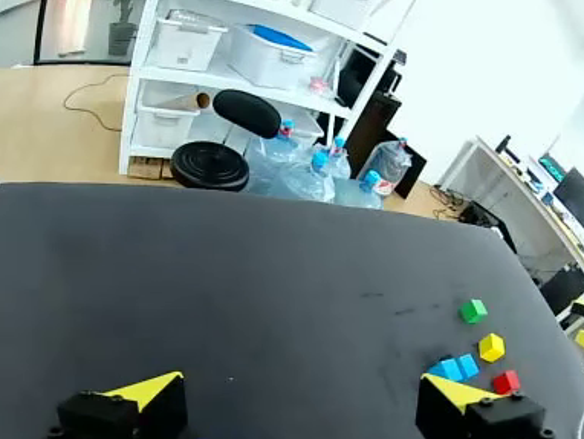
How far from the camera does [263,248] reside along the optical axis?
1.322ft

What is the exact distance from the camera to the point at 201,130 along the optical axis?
5.002ft

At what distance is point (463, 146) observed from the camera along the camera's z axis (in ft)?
8.55

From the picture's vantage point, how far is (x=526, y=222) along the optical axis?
8.133 ft

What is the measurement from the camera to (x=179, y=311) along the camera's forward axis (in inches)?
11.54

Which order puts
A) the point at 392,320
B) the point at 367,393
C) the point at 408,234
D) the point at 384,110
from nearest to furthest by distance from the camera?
the point at 367,393 < the point at 392,320 < the point at 408,234 < the point at 384,110

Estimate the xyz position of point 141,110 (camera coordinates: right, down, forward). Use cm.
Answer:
(-69.5, -52.3, 132.7)

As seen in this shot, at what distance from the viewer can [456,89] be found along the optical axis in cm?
221.6

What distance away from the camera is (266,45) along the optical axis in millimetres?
1243

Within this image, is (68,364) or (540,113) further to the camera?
(540,113)

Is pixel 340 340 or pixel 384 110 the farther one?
pixel 384 110

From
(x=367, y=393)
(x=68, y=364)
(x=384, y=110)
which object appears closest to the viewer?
(x=68, y=364)

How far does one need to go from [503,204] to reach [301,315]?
316.3cm

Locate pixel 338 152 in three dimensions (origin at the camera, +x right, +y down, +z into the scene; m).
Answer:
(0.226, -0.334, 1.551)

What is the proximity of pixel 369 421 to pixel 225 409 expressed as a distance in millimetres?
148

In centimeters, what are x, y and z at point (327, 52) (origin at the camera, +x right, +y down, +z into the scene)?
(21.3, -104.7, 181.0)

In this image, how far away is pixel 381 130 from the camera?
195.6 cm

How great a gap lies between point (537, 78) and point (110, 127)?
3.48 meters

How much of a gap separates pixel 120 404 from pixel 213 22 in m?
1.45

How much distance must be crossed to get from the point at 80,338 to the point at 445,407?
286mm

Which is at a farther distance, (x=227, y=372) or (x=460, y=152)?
(x=460, y=152)

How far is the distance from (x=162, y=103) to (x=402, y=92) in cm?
168.5

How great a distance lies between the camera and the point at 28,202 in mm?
302
